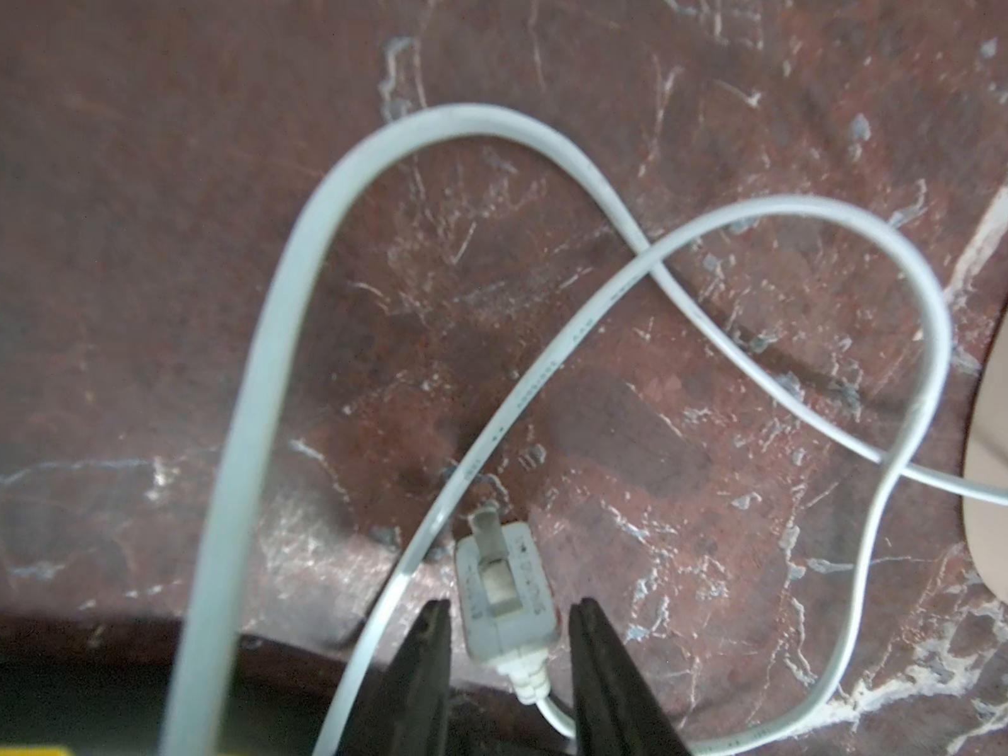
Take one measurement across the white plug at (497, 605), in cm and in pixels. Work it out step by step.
Actual size ≈ 1.8 cm
Edge pixels: (461, 612), (551, 597)
Size in the image = √((551 − 461)² + (612 − 597)²) = 91 px
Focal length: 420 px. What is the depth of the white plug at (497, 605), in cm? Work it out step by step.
Depth = focal length × actual size / size in the image = 420 × 1.8 / 91 = 8.3 cm
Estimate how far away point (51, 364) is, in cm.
7.7
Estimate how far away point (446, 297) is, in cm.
9.0
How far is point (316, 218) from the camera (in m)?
0.080
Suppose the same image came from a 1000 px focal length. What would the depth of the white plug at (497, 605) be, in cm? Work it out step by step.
Depth = focal length × actual size / size in the image = 1000 × 1.8 / 91 = 19.8 cm
